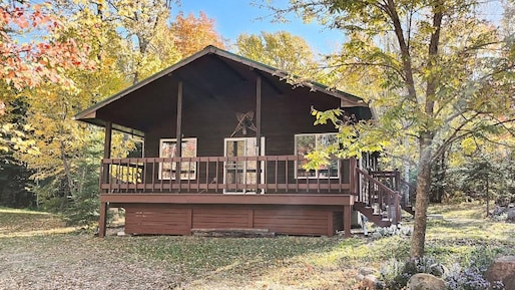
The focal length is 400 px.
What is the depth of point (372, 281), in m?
5.801
